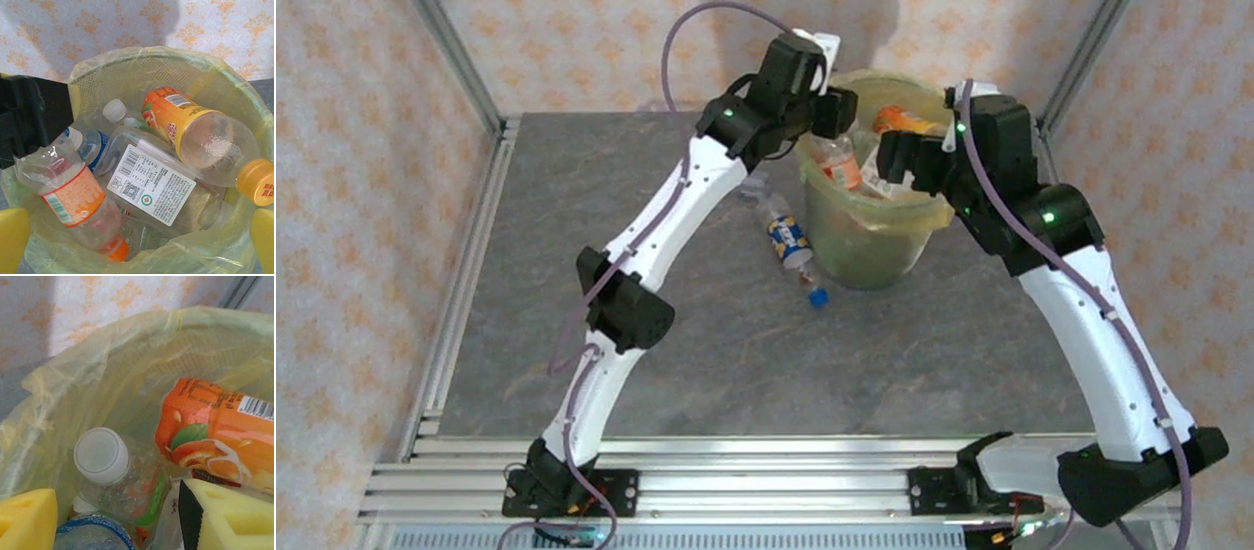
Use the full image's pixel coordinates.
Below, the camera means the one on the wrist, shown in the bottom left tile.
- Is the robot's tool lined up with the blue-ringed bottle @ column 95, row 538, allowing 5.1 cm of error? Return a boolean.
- False
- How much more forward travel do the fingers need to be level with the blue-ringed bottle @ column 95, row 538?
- 37 mm.
